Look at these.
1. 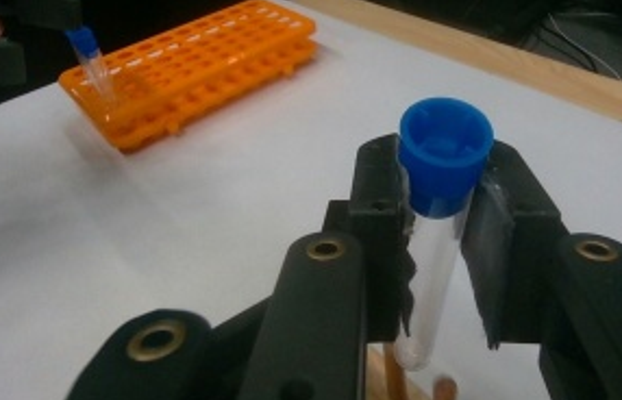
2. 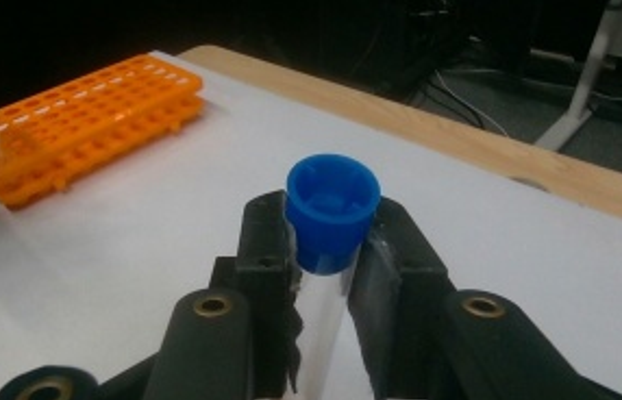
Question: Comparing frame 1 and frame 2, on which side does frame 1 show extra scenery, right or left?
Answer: left

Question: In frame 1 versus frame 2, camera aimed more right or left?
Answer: left

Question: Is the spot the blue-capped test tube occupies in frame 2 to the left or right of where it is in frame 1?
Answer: left

